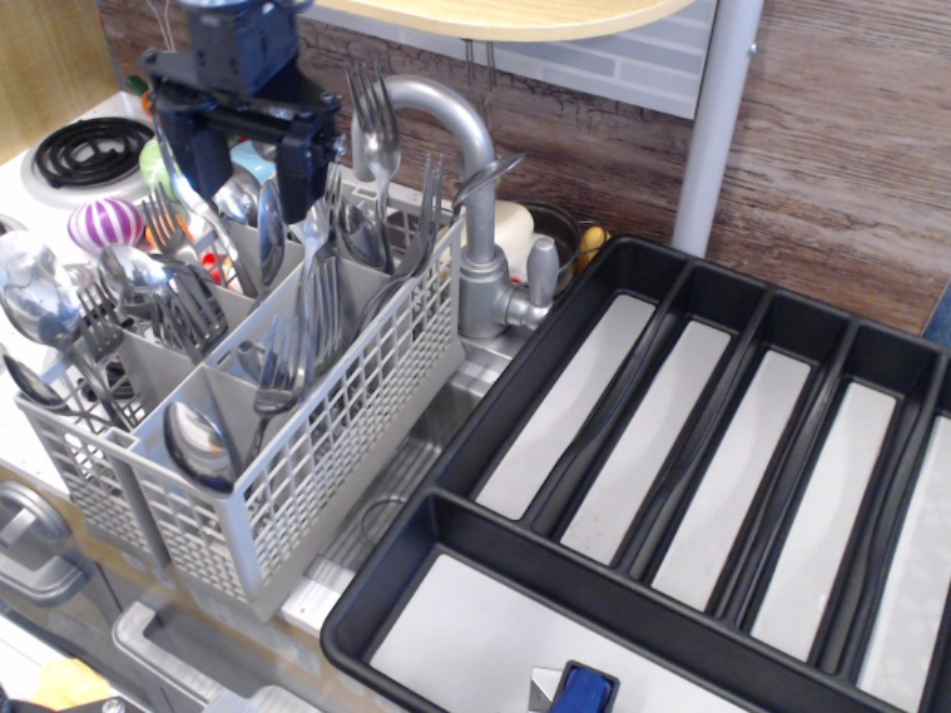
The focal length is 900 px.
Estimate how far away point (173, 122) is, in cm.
42.7
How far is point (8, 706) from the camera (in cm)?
26.1
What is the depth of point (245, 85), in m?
0.400
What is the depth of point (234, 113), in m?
0.428
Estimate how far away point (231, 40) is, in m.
0.386
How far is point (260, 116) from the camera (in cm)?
42.7
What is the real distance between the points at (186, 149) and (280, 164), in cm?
5.2
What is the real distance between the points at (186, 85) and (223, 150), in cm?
5.2
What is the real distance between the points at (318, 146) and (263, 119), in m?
0.032
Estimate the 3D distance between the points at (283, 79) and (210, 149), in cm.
6.1
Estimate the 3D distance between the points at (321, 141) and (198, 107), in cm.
6.7
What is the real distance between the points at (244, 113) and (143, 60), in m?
0.053
